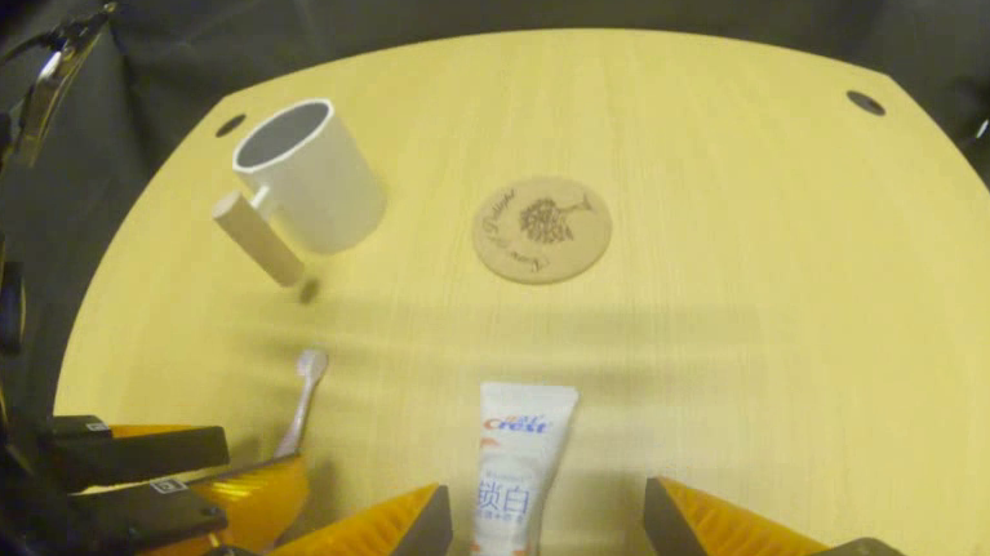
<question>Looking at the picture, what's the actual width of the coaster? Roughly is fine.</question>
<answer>93 mm</answer>
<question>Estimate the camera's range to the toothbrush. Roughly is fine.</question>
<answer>234 mm</answer>
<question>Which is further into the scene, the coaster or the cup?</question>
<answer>The coaster</answer>
